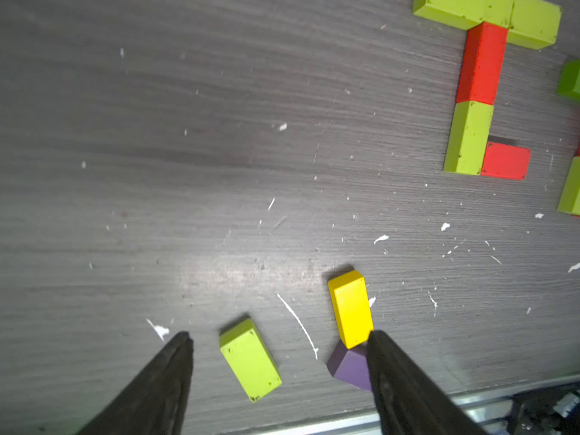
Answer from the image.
Of pixel column 336, row 37 and the grey counter near column 110, row 150, the shallower in depth is the grey counter near column 110, row 150.
The distance between the lens and pixel column 330, row 137 is 8.0in.
From the grey counter near column 110, row 150 to pixel column 336, row 37 it is 7.3in.
In camera coordinates, pixel column 304, row 256 has a depth of 8.5in.
From where the picture was taken, pixel column 162, row 57 is about 6.2in away.
